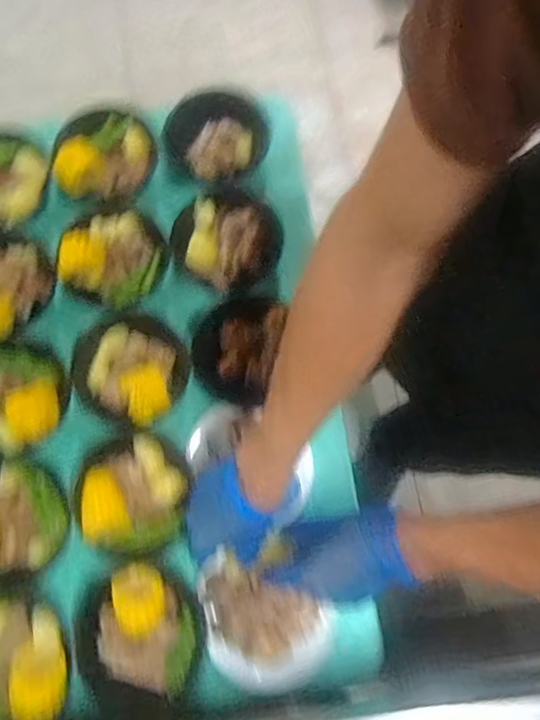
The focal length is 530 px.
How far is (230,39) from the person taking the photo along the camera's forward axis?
1.658 metres

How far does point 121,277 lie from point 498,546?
1.584ft

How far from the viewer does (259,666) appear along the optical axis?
1.859ft

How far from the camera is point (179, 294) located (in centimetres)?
66.3

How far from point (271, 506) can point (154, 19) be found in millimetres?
1600

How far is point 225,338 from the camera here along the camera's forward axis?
2.113 ft

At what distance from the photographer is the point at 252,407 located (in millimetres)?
629

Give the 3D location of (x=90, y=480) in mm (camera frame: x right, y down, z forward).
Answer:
(-201, 134, 592)

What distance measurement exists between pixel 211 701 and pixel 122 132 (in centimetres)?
66.5

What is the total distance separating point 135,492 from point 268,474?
7.66 inches

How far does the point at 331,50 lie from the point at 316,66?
90 millimetres

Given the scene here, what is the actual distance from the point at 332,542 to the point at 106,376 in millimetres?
313

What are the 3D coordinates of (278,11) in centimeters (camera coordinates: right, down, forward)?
(2.7, -112.2, 166.7)

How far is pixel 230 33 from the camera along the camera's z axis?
1652 millimetres

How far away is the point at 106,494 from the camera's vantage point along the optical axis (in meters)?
0.591

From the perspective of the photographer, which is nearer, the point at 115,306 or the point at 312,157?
the point at 115,306

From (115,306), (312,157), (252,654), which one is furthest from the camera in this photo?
(312,157)

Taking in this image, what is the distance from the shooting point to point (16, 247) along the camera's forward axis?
2.213ft

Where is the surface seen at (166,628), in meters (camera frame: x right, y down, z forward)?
(-0.112, 0.285, 0.578)

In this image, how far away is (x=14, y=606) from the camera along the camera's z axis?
584mm

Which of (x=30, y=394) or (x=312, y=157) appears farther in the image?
(x=312, y=157)

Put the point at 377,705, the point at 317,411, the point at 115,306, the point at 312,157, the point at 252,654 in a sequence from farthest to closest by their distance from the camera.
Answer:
the point at 312,157 → the point at 115,306 → the point at 252,654 → the point at 377,705 → the point at 317,411
